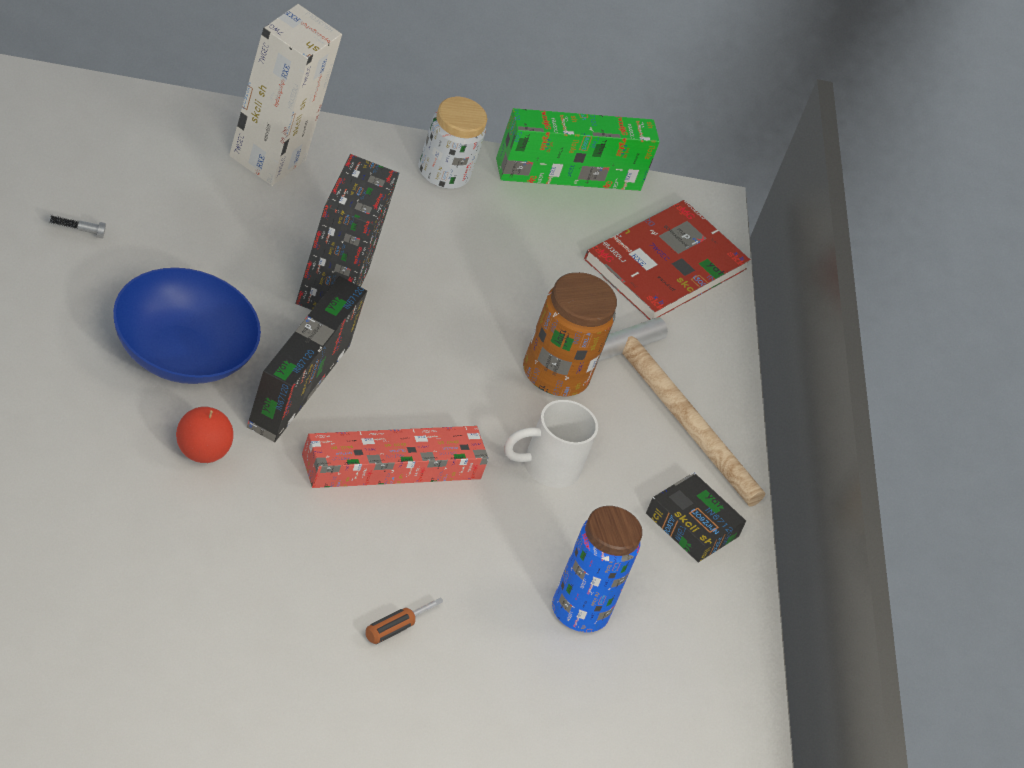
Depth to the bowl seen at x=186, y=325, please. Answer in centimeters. 401 cm
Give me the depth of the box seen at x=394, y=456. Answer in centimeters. 391 cm
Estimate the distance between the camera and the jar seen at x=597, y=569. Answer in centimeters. 377 cm
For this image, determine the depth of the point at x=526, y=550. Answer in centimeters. 391 cm
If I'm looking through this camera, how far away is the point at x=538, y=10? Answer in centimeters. 603 cm
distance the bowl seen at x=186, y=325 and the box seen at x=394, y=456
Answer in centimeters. 30 cm
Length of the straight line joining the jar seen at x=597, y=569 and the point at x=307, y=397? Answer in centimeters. 42 cm
